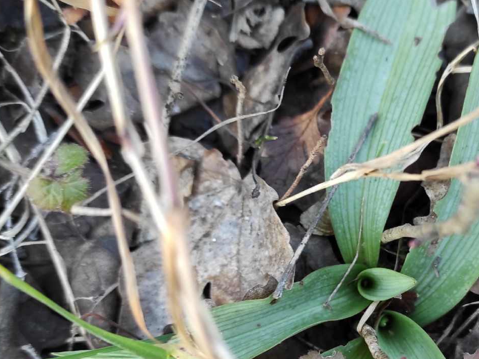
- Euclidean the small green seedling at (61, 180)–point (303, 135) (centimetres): 6
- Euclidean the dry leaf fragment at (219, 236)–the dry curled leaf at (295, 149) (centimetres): 3
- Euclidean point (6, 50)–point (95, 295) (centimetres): 6
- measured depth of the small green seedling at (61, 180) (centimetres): 17
